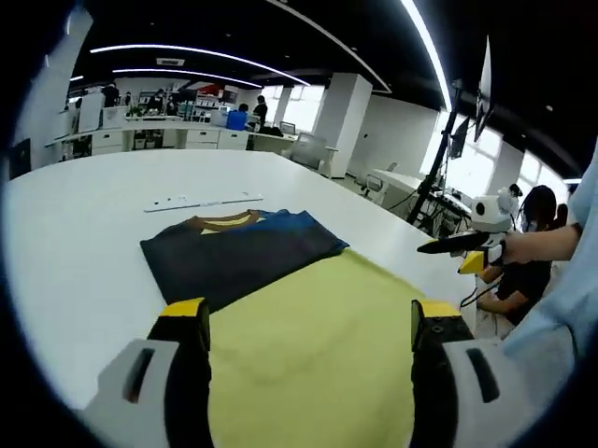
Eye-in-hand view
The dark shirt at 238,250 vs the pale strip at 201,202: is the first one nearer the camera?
yes
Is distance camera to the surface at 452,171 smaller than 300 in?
yes
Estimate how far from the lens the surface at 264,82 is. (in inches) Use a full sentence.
From where the picture was taken, the surface at 264,82 is about 215.6 in away.
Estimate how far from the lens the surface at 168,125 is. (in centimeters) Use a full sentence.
The estimated depth of the surface at 168,125 from the camera is 169.3 cm.
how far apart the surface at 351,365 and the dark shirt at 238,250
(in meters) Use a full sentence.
The real-world distance between the surface at 351,365 and the dark shirt at 238,250 is approximately 0.215 m.
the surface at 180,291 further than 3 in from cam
yes
